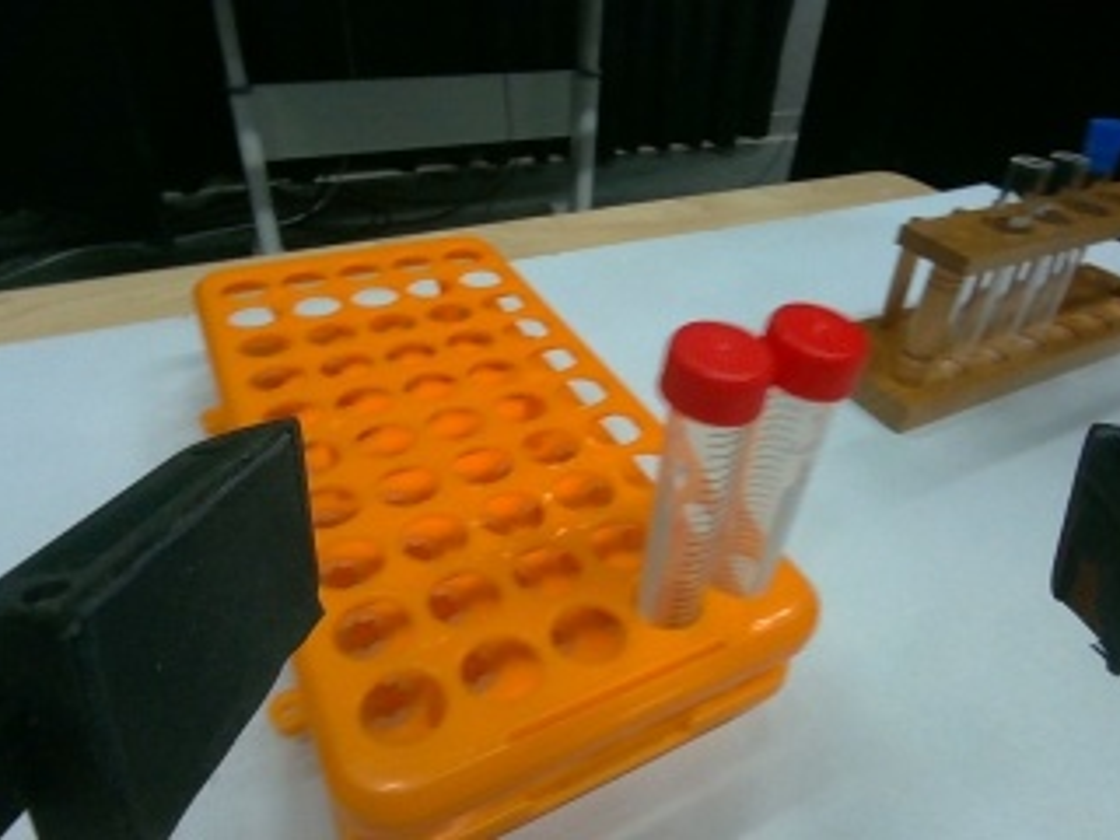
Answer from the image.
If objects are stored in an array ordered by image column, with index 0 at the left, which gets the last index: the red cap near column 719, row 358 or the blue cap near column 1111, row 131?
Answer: the blue cap
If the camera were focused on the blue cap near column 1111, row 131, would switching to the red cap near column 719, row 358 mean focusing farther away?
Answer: no
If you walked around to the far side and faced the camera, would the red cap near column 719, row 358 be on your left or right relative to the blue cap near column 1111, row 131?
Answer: right
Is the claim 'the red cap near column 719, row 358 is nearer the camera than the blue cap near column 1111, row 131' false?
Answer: no
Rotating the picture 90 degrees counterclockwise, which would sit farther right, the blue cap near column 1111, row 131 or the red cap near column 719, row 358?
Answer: the red cap
